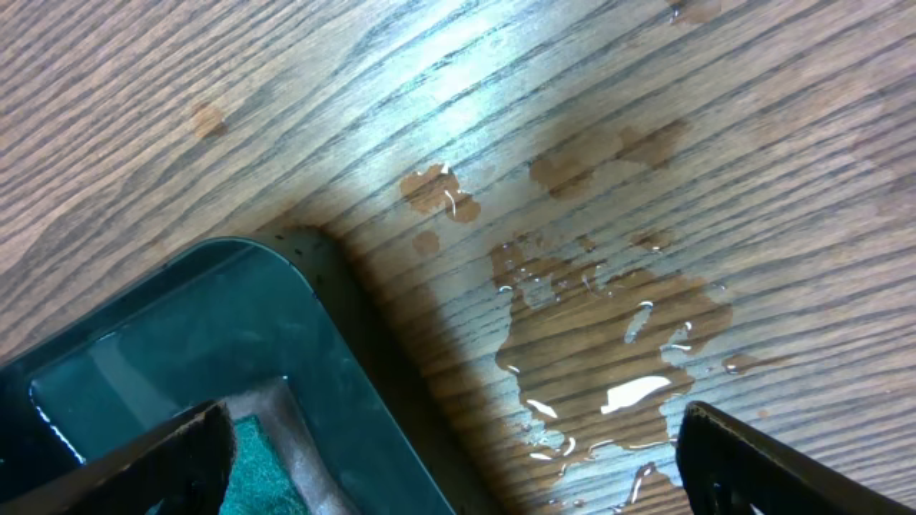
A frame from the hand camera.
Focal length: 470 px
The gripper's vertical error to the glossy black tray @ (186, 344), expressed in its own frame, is 0.041 m down.
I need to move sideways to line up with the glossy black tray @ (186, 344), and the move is 0.111 m left.
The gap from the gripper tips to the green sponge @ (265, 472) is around 0.114 m.
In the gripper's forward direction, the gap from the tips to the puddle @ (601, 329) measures 0.068 m.
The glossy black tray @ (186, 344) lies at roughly 0.190 m from the camera.
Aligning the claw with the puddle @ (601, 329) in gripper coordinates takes 0.052 m right and 0.022 m down.
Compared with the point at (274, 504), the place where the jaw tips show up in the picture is higher.
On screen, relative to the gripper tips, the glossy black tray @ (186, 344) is higher.
